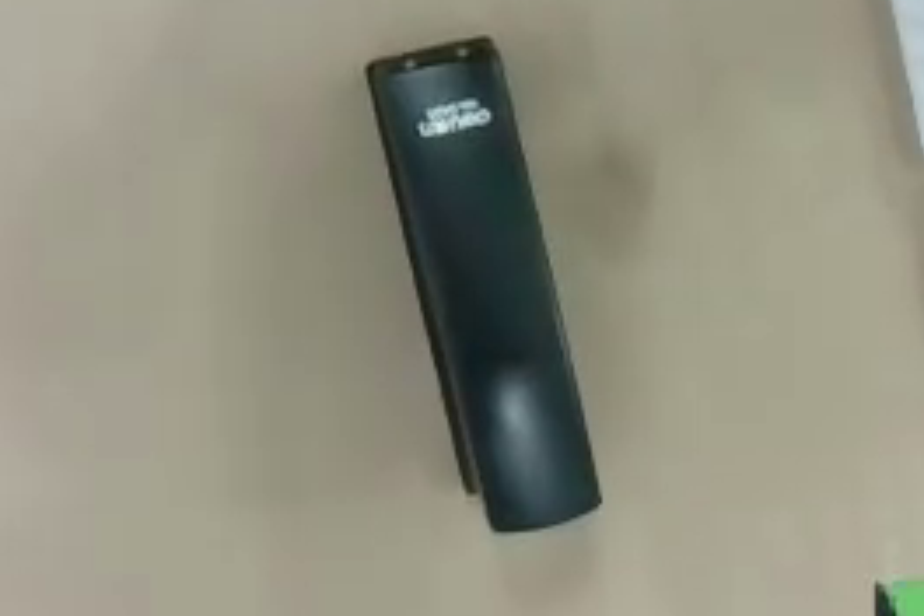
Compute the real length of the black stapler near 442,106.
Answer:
112 millimetres
